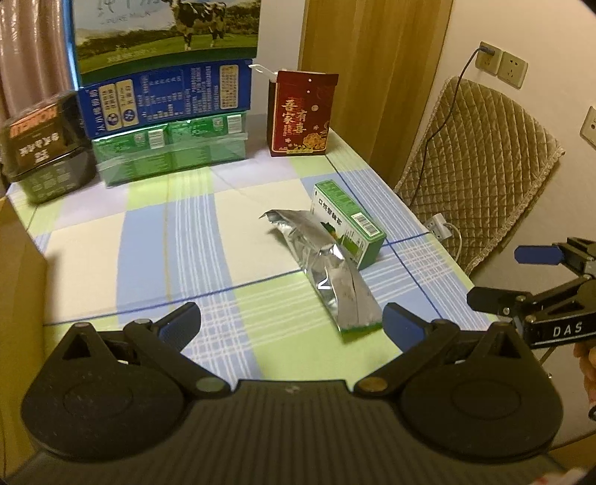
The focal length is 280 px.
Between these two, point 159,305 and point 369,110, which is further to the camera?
point 369,110

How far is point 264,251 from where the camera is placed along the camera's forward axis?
1.155ft

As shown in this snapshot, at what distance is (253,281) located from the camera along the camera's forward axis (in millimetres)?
320

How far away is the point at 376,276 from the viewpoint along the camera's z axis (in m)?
0.341

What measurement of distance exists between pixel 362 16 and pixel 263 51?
0.341 m

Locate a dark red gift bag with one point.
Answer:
(300,112)

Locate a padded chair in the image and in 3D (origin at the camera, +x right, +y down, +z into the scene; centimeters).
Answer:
(484, 164), at (53.7, -20.3, 62.2)

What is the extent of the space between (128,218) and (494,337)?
1.427 feet

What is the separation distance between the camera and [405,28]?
573mm

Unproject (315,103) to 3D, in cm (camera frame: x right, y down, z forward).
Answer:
(3.8, -22.1, 42.1)

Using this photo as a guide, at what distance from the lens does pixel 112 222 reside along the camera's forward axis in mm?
356

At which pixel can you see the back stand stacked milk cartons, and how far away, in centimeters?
(168, 93), 34.9 centimeters

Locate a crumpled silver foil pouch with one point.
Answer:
(328, 269)

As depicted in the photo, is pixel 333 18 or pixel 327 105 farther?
pixel 333 18

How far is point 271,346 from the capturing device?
0.268 meters

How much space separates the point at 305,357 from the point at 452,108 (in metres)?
0.732

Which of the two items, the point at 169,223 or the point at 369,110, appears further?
the point at 369,110

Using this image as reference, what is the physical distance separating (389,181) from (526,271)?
61.7 centimetres

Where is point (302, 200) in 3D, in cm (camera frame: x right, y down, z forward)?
(1.6, -5.7, 42.5)

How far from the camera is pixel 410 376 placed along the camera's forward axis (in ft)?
0.202

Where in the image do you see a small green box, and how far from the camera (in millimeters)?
(350, 220), 323 millimeters

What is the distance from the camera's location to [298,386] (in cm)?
6.0

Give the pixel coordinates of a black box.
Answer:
(45, 142)
